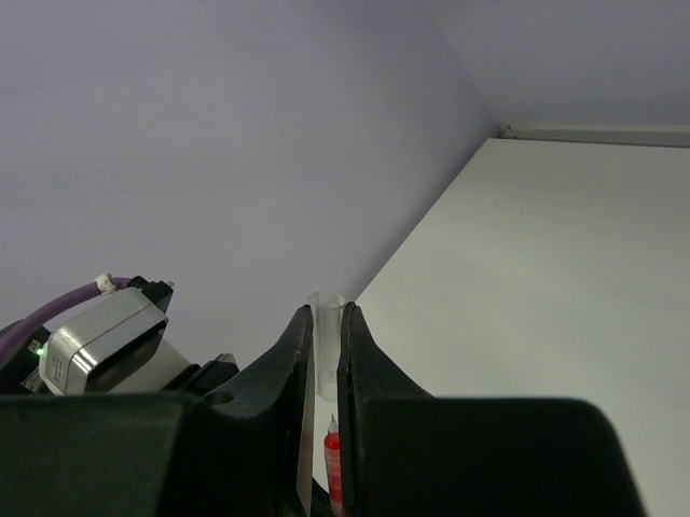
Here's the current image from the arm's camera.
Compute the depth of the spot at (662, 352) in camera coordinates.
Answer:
Close to 38.6 centimeters.
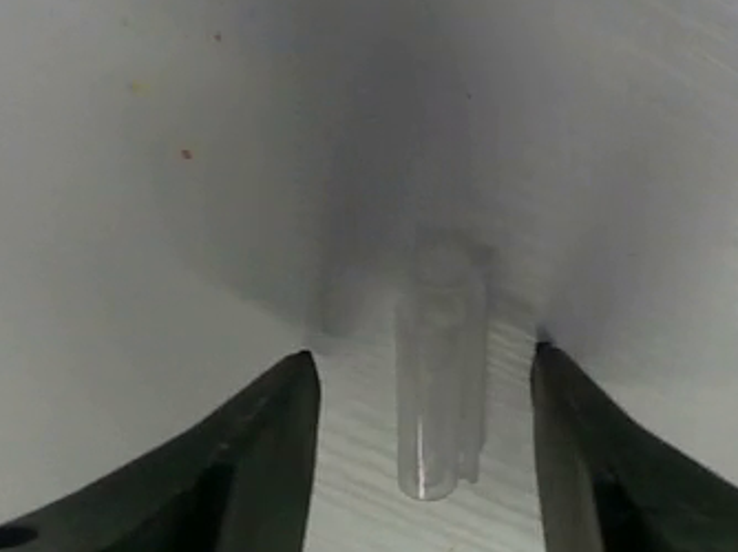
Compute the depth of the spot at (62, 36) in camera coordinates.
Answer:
Close to 13.7 centimeters.
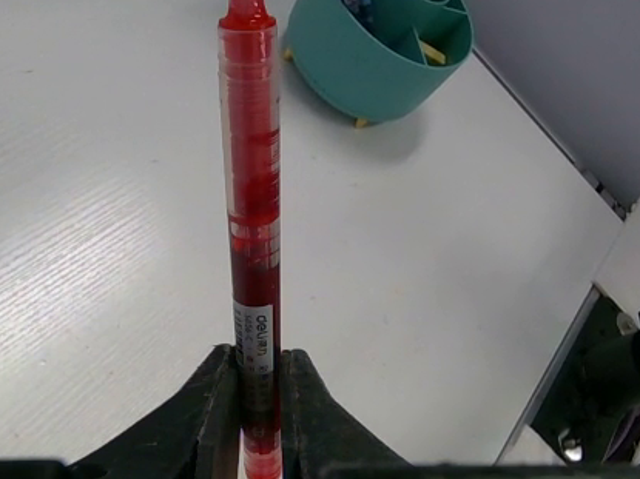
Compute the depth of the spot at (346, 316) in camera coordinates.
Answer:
Close to 46.3 centimeters.
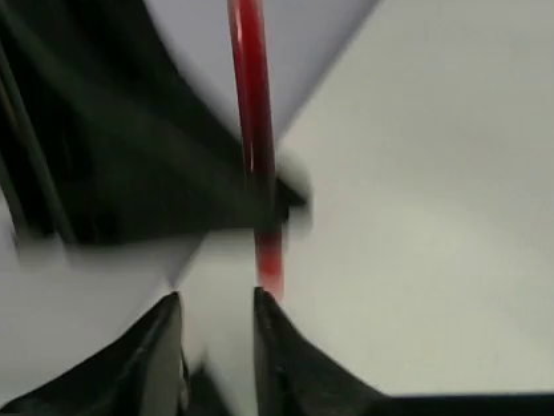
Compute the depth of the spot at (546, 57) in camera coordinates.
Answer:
Close to 48.3 centimeters.
